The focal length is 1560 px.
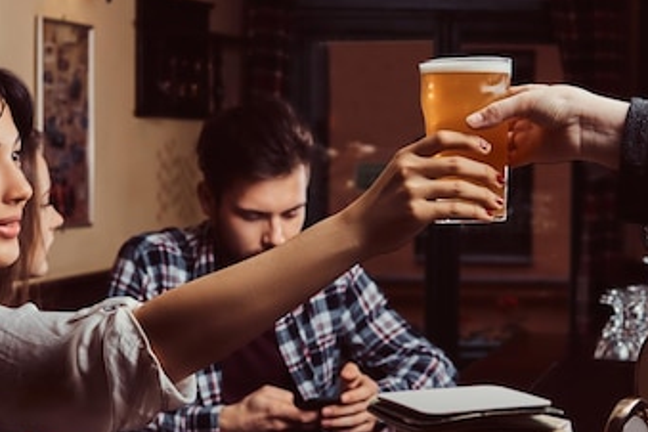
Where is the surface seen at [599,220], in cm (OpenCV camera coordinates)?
(145, 2, 820)

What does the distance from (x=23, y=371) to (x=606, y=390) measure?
2.03 m

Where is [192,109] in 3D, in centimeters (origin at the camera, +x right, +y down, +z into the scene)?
(-65, -52, 777)

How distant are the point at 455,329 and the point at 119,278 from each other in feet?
16.4

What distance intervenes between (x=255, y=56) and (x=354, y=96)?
655mm

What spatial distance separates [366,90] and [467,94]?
7166 millimetres

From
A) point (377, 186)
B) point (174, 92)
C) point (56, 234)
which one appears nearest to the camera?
point (377, 186)

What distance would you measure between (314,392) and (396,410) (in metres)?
1.86

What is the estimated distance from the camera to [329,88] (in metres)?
8.75

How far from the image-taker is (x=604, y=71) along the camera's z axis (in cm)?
817

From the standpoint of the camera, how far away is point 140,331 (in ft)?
5.80

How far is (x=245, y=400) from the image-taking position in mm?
3445

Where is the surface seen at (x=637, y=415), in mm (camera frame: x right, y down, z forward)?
(296, 188, 1465)

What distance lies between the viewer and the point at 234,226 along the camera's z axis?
3.69m

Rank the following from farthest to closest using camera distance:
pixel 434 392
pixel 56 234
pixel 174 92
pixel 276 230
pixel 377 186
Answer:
1. pixel 174 92
2. pixel 56 234
3. pixel 276 230
4. pixel 434 392
5. pixel 377 186

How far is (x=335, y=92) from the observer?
28.7 ft

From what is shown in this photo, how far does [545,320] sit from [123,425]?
7047mm

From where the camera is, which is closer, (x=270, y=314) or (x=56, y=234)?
(x=270, y=314)

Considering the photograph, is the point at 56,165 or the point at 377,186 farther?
the point at 56,165

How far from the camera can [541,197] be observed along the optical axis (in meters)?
8.65

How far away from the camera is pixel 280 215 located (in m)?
3.67

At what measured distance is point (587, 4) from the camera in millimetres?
8278

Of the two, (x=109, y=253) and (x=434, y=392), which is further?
(x=109, y=253)
